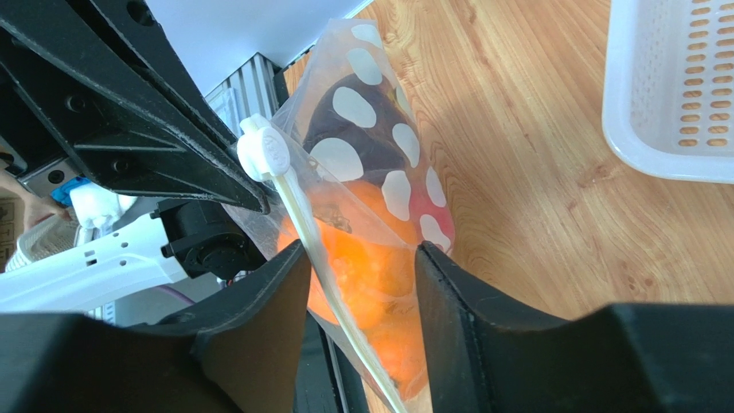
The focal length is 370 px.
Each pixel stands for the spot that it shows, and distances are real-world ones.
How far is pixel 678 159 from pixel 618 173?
0.358 ft

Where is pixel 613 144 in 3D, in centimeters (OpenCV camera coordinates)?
(14.9, -3.6, 21.7)

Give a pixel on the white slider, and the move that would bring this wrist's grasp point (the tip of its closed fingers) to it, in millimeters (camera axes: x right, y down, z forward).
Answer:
(265,154), offset (-31, -34, -27)

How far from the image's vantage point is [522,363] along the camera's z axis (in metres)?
0.050

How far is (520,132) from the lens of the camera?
349 mm

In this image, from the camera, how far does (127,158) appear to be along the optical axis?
0.528 feet

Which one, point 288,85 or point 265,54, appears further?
point 265,54

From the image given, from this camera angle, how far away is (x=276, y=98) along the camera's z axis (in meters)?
0.562

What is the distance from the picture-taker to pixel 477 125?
1.224 feet

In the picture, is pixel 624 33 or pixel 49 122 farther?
pixel 624 33

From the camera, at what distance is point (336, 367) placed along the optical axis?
0.419 meters

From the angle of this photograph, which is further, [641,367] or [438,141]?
[438,141]

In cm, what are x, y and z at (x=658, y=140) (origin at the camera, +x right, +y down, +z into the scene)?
(22.0, -4.8, 27.1)

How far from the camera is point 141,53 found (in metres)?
0.126

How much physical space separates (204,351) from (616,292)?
1.075 ft

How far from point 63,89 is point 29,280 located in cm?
29.0

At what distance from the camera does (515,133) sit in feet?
1.154

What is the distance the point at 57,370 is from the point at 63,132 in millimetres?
141
